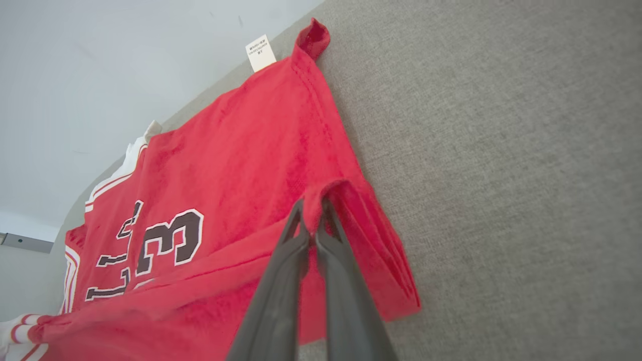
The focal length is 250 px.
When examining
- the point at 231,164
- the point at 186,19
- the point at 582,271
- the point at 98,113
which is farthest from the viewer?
the point at 98,113

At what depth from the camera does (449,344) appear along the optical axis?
10.0 cm

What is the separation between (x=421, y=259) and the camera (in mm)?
115

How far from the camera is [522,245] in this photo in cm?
10.0

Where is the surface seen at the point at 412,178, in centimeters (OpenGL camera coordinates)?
(4.8, 1.1, -13.1)

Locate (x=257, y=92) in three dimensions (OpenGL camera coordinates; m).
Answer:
(-0.061, 0.101, -0.232)

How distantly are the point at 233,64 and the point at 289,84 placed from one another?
37.5 cm

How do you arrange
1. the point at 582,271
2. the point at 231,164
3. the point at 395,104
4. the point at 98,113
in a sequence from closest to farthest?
the point at 582,271
the point at 395,104
the point at 231,164
the point at 98,113

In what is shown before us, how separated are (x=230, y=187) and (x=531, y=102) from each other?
19.5cm

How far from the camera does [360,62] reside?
18.8 centimetres

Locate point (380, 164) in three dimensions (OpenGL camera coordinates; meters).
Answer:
(0.034, 0.020, -0.143)

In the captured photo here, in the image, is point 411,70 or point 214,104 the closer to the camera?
point 411,70

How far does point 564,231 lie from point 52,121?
874 millimetres

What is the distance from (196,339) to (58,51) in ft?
2.022

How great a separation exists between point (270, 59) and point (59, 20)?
454mm

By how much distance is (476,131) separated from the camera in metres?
0.125

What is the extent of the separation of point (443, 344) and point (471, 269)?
1.31 inches

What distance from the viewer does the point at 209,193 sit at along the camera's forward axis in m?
0.204

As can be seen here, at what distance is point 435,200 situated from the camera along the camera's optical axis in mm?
122

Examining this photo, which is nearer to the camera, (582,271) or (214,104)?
(582,271)

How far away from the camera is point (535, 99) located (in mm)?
118

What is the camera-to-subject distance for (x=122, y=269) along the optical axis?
22.8 cm

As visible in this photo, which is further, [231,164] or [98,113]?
[98,113]
